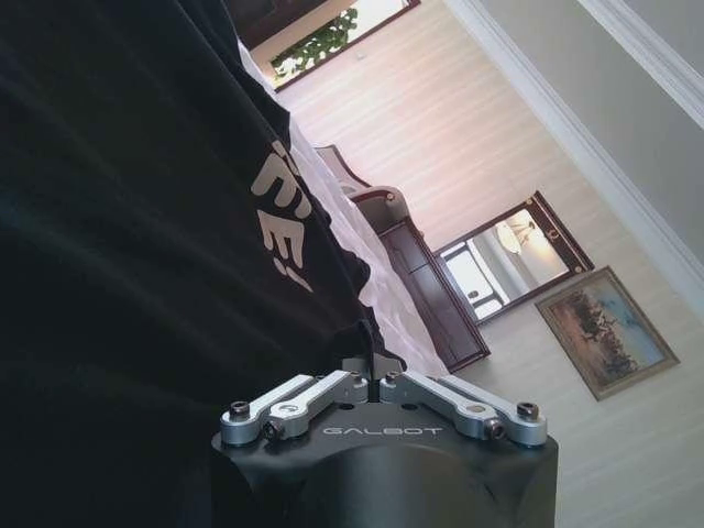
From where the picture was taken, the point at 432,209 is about 3.60 metres away.
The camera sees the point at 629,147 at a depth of 2.99 metres.
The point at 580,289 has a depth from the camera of 3.15 metres.
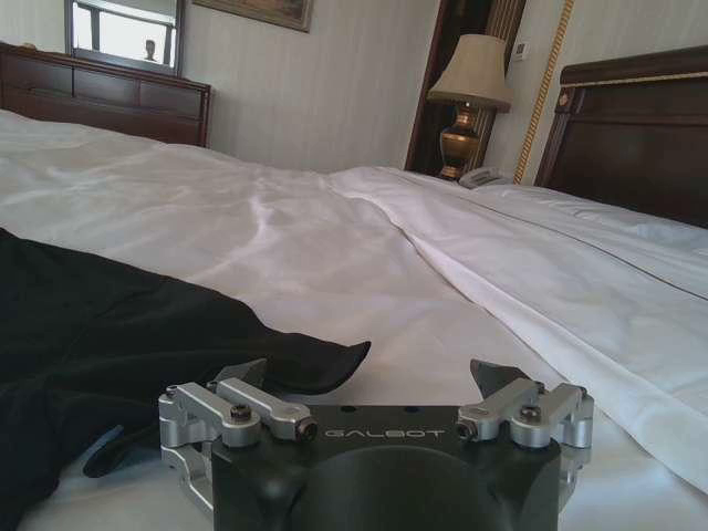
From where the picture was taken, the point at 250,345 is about 0.28 metres away.
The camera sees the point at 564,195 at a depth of 1.52 metres.
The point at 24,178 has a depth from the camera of 0.58 metres.
